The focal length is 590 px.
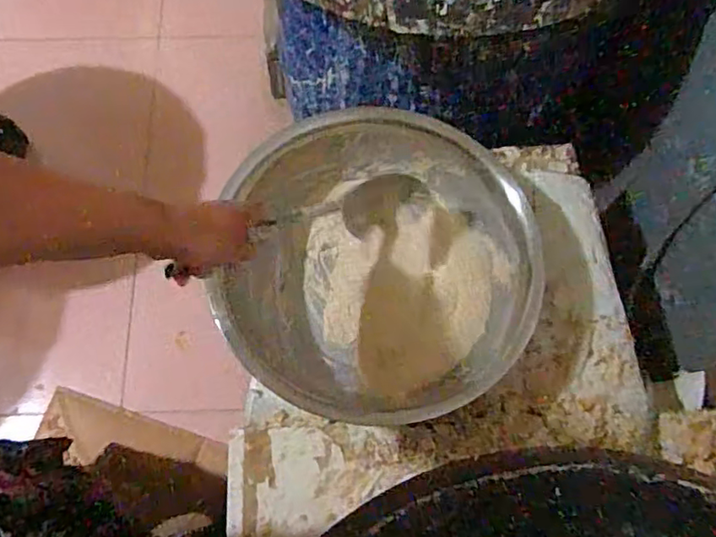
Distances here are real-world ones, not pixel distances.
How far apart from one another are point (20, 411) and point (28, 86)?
87.6cm

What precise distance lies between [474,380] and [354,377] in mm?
157

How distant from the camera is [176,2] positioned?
169.6 cm

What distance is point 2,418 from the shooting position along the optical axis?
124.5cm

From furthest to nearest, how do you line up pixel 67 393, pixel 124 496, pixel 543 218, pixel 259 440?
1. pixel 67 393
2. pixel 124 496
3. pixel 543 218
4. pixel 259 440

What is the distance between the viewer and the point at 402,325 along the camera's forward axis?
0.734 meters

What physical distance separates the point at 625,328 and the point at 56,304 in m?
1.225

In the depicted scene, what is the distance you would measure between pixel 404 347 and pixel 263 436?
19.9 cm

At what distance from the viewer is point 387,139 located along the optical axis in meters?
0.748

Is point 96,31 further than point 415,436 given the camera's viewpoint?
Yes

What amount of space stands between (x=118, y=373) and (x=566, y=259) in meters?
0.996

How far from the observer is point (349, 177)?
79.0cm

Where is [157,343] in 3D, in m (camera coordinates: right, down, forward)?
(-0.459, 0.171, 1.341)

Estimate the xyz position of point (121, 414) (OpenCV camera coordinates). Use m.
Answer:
(-0.508, 0.314, 1.255)

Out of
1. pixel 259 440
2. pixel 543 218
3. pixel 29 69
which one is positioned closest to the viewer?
pixel 259 440

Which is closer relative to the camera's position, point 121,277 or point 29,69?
point 121,277

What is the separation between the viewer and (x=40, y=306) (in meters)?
1.376

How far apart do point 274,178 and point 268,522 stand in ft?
1.379

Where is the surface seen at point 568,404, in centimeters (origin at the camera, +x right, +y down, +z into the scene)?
(25.5, 16.5, 72.7)

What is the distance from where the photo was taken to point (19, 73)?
164.0cm

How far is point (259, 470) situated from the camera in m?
0.685

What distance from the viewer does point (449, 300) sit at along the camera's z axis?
736 millimetres
